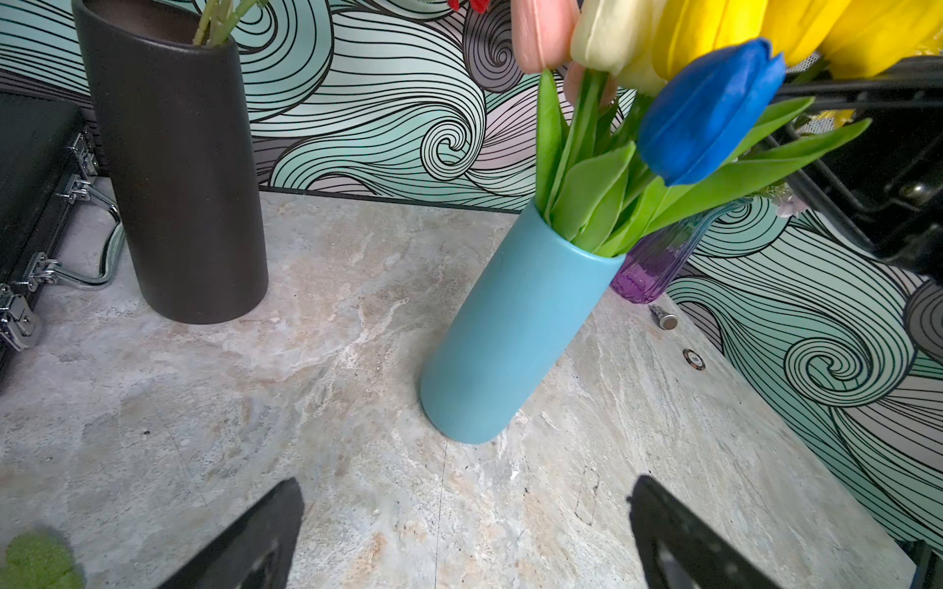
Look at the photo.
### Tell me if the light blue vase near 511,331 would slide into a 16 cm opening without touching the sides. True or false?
true

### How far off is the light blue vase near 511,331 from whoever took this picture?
around 23.7 cm

